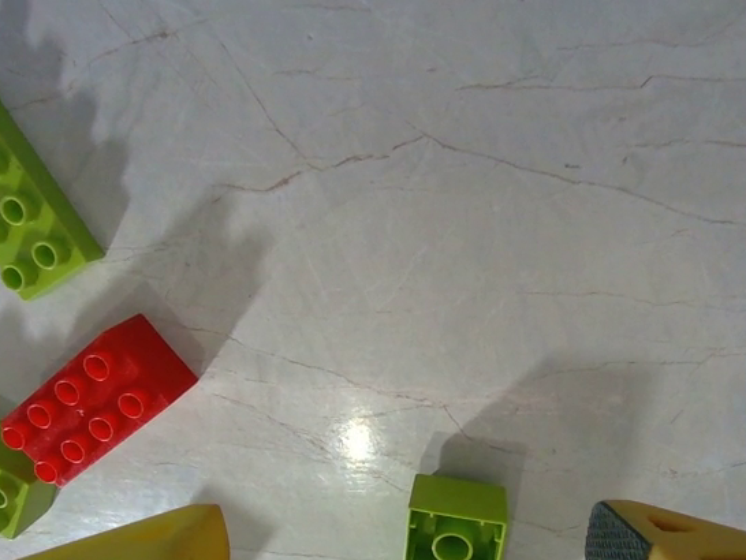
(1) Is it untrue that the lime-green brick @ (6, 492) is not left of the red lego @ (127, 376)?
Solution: yes
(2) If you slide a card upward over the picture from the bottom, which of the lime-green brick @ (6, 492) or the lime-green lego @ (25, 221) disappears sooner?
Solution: the lime-green brick
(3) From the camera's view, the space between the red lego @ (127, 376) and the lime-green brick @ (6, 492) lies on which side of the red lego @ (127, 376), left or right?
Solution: left
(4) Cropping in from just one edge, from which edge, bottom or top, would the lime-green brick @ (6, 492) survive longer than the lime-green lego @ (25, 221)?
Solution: top
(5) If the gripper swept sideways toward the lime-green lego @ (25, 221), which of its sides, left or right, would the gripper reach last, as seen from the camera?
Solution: left
